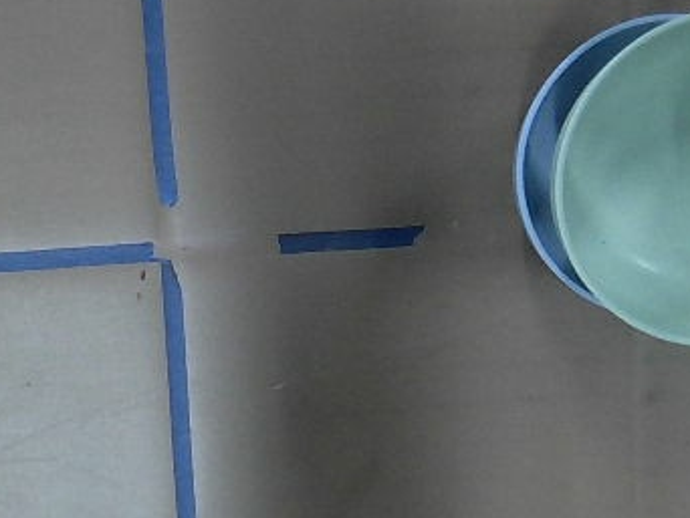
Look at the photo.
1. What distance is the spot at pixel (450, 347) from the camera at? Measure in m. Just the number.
0.491
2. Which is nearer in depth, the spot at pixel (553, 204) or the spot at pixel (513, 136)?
spot at pixel (553, 204)
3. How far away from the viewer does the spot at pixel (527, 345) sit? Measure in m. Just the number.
0.495
